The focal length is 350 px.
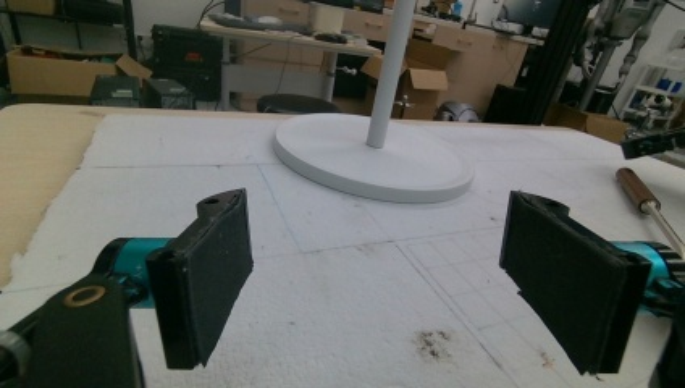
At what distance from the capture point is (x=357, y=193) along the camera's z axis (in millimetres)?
288

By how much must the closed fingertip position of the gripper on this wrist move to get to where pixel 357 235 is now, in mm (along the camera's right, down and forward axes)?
(1, 21, 125)

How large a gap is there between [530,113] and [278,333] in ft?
5.092

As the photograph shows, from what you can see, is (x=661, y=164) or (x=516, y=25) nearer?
(x=661, y=164)

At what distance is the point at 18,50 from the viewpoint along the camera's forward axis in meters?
1.940

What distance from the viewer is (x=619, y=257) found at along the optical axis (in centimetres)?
6.4

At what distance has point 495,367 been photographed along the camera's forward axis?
0.160 m

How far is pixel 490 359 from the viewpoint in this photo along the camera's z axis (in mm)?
164

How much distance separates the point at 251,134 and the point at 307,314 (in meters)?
0.247

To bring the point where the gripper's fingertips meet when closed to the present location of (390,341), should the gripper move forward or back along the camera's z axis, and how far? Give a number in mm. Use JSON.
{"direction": "forward", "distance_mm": 51}

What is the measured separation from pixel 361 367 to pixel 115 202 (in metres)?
0.186

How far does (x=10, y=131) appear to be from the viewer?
332 mm

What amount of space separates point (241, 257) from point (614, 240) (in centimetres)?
32.7

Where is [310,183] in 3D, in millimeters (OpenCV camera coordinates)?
(-27, -9, 295)

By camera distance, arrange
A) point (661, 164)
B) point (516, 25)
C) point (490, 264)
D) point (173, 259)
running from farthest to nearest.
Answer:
1. point (516, 25)
2. point (661, 164)
3. point (490, 264)
4. point (173, 259)

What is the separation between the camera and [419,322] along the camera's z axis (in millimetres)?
178

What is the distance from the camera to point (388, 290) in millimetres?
195

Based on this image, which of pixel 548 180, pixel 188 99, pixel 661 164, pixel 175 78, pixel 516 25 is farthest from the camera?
pixel 516 25

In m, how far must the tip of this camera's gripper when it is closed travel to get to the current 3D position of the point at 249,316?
0.089

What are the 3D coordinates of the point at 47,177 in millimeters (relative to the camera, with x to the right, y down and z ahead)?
(-225, -13, 265)

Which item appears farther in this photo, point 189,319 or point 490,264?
point 490,264

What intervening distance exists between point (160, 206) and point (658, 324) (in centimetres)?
31.5

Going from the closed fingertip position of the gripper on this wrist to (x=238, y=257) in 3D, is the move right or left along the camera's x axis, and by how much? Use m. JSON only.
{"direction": "left", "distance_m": 0.037}

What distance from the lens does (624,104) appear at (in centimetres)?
455.5

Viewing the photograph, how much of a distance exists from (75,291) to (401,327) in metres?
0.144

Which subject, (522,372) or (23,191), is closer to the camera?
(522,372)

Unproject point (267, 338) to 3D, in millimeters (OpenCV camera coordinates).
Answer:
(-33, 64, 155)
